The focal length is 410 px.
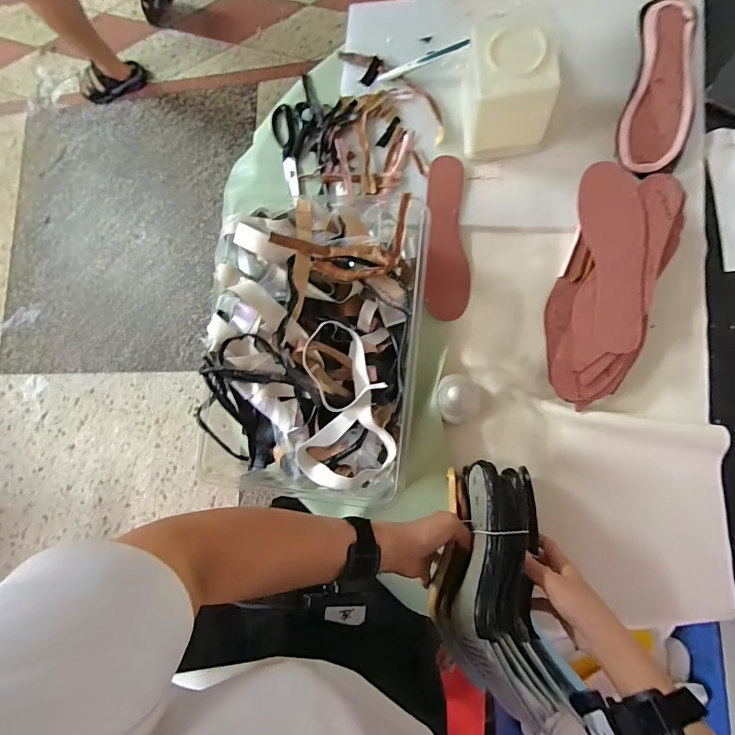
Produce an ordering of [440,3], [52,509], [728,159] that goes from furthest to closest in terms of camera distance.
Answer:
[52,509] > [440,3] > [728,159]

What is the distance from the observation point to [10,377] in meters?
1.432

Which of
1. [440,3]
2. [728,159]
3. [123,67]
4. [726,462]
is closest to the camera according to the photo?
[726,462]

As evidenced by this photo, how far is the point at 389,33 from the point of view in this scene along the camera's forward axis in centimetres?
64.8

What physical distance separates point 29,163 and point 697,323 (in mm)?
2107

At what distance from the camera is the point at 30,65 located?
161.0 cm

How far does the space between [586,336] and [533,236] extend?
0.551 ft

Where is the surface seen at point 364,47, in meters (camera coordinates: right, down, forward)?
(-0.005, -0.510, 0.651)

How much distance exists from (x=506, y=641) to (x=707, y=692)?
0.970 m

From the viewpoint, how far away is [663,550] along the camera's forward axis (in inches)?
20.19

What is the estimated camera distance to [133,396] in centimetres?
137.5

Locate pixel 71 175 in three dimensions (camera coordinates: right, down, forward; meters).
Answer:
(-1.094, -0.708, 1.508)

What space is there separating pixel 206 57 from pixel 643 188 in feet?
5.515

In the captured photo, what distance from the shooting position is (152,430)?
1.362 m

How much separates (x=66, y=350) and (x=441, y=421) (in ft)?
4.749

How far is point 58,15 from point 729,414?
191.5cm

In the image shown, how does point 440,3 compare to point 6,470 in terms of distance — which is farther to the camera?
point 6,470

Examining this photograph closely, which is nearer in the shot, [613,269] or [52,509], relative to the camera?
[613,269]

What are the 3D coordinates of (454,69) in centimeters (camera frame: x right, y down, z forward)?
(13.2, -45.3, 62.1)

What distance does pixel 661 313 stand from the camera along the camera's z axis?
0.533m

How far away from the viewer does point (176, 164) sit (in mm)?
1482

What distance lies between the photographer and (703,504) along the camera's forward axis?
0.504m

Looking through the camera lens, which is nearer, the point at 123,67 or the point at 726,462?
the point at 726,462
